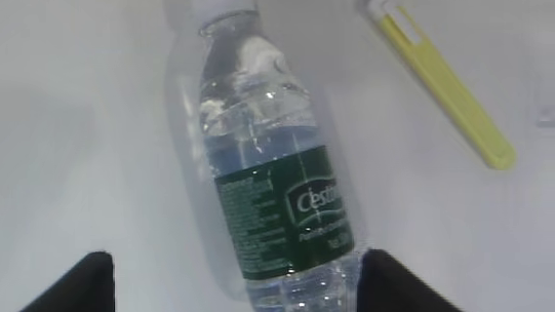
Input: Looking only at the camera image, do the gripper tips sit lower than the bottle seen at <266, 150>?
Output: yes
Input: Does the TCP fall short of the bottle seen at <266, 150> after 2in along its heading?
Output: yes
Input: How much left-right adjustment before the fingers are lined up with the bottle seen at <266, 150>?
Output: right by 15mm
